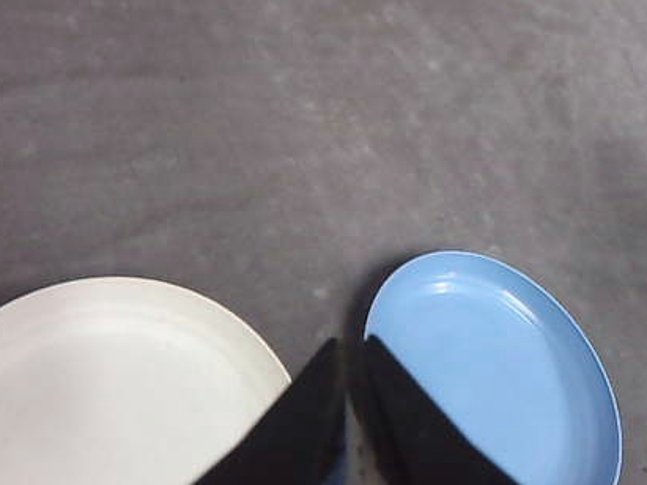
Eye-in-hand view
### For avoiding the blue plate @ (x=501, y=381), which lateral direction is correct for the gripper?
Left

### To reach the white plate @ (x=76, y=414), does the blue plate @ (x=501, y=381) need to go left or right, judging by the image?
Left

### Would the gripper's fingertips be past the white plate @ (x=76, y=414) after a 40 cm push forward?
Yes

